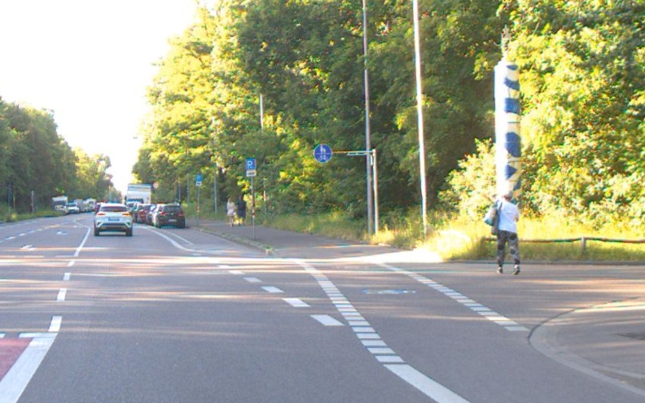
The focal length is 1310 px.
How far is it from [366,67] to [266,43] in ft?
22.4

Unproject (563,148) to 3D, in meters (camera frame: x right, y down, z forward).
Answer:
(6.43, -1.37, 36.32)

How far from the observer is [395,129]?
49.1m

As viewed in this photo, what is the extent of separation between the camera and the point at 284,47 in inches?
2045

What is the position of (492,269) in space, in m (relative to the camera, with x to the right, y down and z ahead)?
(3.45, 1.32, 27.41)

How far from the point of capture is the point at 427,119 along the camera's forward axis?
44.0 metres

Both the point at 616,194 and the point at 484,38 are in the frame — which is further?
the point at 484,38

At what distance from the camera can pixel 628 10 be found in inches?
808

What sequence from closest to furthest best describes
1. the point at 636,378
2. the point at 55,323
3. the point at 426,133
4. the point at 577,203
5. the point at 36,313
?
the point at 636,378, the point at 55,323, the point at 36,313, the point at 577,203, the point at 426,133

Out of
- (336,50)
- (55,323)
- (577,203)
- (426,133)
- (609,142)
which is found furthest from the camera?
(336,50)

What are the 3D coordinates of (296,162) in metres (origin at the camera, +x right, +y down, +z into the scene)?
(-1.32, -1.88, 66.56)

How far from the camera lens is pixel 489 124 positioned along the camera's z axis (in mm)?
44356

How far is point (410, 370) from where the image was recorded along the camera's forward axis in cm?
1209

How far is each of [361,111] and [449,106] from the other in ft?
21.9

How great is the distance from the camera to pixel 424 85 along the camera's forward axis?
44.4 m

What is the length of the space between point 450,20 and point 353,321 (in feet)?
93.0

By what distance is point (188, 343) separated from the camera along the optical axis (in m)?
14.0

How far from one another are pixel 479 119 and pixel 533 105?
2.79 metres

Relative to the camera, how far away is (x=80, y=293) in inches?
841

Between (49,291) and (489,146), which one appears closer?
(49,291)

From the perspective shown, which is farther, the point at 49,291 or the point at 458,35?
the point at 458,35

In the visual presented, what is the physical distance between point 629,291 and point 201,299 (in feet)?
22.1

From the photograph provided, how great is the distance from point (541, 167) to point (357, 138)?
1340 cm
